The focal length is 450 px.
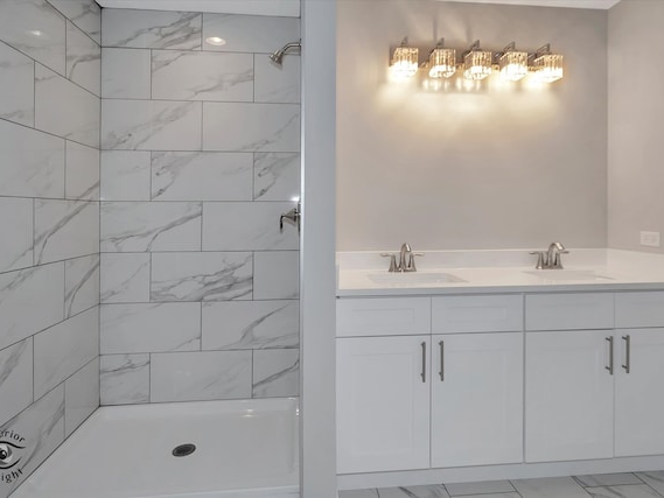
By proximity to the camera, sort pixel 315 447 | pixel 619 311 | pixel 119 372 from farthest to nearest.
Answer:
pixel 119 372 → pixel 619 311 → pixel 315 447

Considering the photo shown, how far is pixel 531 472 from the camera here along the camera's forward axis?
2022 millimetres

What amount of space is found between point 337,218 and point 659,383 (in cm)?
169

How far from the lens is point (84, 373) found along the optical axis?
2.23m

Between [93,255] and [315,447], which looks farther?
[93,255]

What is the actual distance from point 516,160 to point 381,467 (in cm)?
178

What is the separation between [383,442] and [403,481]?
23cm

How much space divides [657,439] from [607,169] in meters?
1.44

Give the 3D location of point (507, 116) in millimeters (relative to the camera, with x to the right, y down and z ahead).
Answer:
(985, -749, 2555)

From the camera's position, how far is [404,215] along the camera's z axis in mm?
2521

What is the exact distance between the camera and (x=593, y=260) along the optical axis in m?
2.62

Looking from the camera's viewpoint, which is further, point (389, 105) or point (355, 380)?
point (389, 105)

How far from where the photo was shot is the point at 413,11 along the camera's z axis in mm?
2480

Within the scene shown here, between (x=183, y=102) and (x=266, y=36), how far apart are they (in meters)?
0.57

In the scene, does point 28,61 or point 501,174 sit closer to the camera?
point 28,61

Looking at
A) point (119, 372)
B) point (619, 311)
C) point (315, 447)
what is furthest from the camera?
point (119, 372)

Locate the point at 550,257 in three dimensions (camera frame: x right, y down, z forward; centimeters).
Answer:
(120, 5, 251)

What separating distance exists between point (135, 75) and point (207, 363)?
1.57 m

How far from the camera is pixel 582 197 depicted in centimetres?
261

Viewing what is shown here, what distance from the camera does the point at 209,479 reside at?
1.85 metres

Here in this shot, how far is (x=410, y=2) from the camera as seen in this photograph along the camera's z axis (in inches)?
97.3

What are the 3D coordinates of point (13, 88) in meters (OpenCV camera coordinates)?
(-1.17, -0.59, 1.67)

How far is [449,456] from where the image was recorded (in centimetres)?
192
